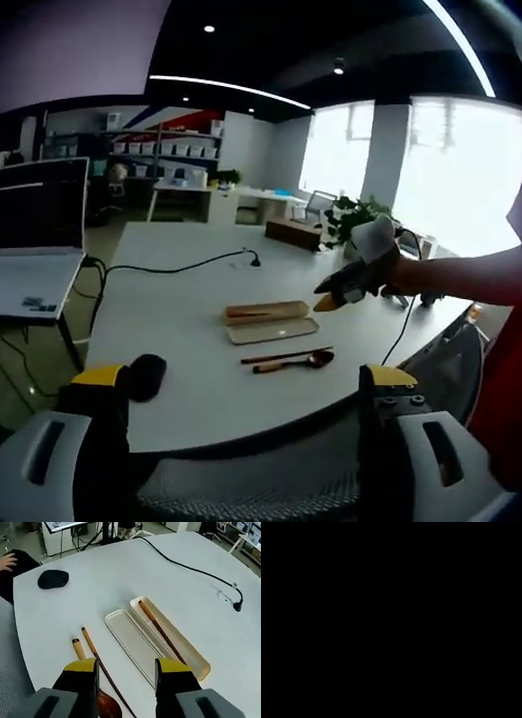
[request] What's the depth to the white table at 104,574? Answer in centimetres. Just the number.
[reply] 40.1
[request] How much distance separates the camera from the spot at 24,695? Answer in centimetres. Just the number.
[reply] 19.2
[request] Is it the case that the cutlery case at 179,641 lies farther from the camera than the dark chopstick at 110,680? True or false?
[reply] true
[request] whats closer to the camera the pale lid at 133,637 or the wooden spoon at 109,710
[reply] wooden spoon
